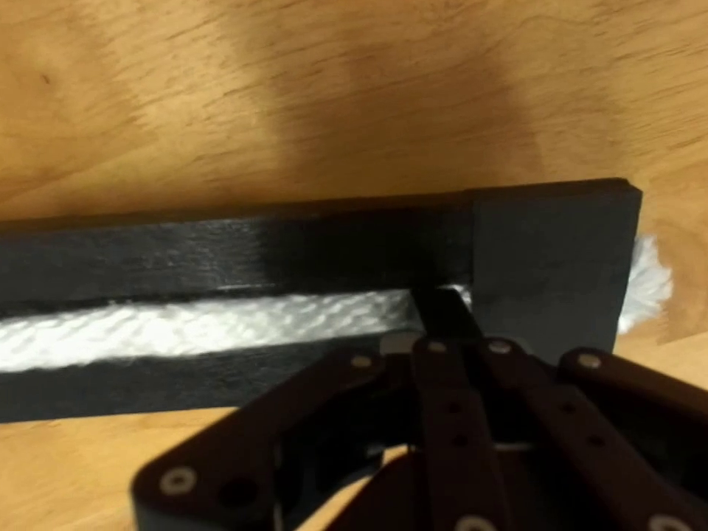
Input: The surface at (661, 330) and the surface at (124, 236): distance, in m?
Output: 0.218 m
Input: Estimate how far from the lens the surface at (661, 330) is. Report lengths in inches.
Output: 9.3 in
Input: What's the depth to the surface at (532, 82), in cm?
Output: 19.5 cm
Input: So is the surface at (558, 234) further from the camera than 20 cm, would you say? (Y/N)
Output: N
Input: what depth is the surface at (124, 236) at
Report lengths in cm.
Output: 15.8 cm
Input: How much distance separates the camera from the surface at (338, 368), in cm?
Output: 11.7 cm
